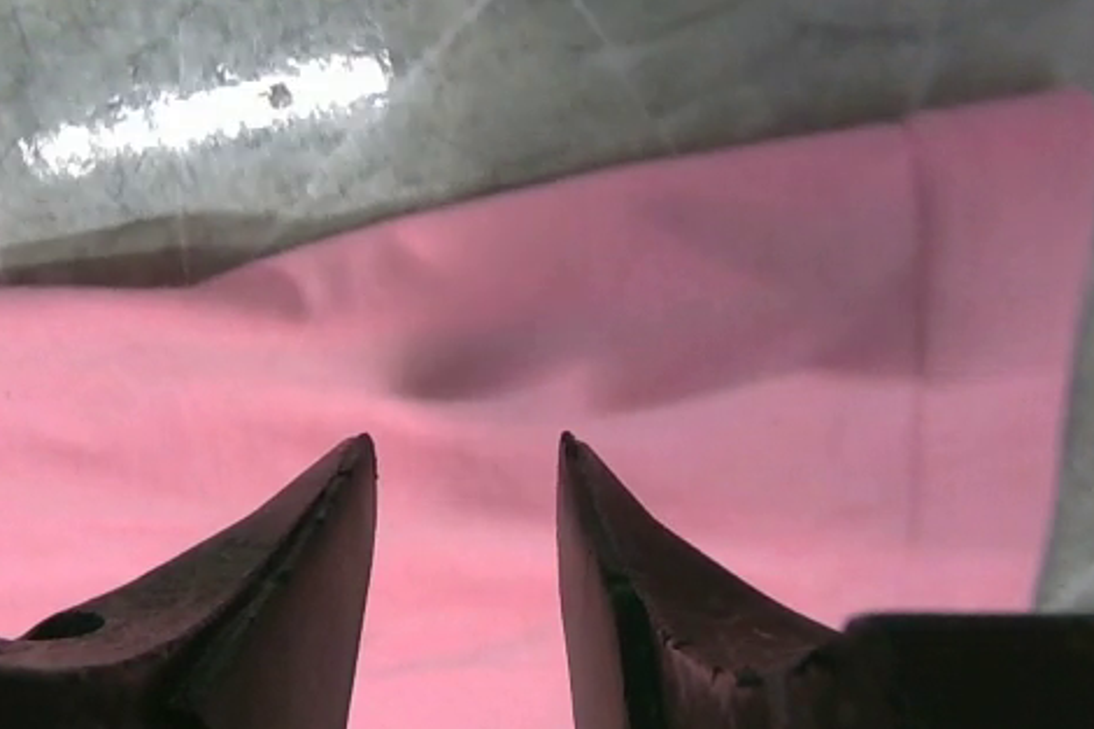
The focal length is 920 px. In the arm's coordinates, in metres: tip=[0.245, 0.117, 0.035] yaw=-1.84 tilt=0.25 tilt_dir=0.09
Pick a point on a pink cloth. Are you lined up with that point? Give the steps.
Pink cloth: at (806, 338)
Spot straight below the gripper: (479, 372)
Error right in the image ≈ 0.057 m
Error up in the image ≈ 0.011 m
Image right, in the arm's axes = (cos(yaw), sin(yaw)) = (cos(-1.84), sin(-1.84)) = (-0.266, -0.964)
Image up, in the arm's axes = (-sin(yaw), cos(yaw)) = (0.964, -0.266)
Move = error right * image right + error up * image up = 0.057 * (-0.266, -0.964) + 0.011 * (0.964, -0.266) = (-0.005, -0.058) m
New position = tip + move = (0.245, 0.117) + (-0.005, -0.058) = (0.240, 0.059) m
Length of the move = sqrt((-0.005)^2 + (-0.058)^2) = 0.058 m
Lined up (within 0.02 m)? 0.058 >= 0.02, so no
